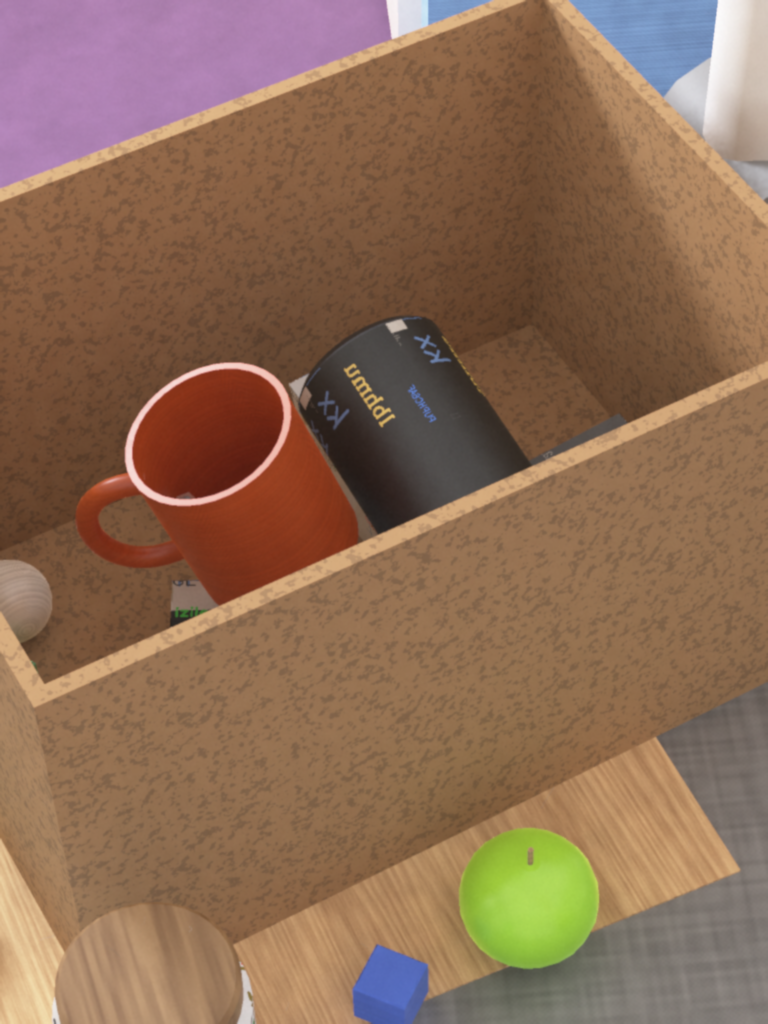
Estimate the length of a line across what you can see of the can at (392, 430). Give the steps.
True size ≈ 7.3 cm
Edge pixels: (336, 467), (473, 379)
Size in the image = √((473 - 336)² + (467 - 379)²) = 163 px
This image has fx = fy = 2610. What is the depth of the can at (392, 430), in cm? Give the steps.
Depth = focal length · true size / size in the image = 2610 · 7.3 / 163 = 116.9 cm
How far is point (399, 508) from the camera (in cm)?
113.5
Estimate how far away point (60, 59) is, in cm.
286.0
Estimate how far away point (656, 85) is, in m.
2.737
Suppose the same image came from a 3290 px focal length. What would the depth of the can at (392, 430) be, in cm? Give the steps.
Depth = focal length · true size / size in the image = 3290 · 7.3 / 163 = 147.3 cm
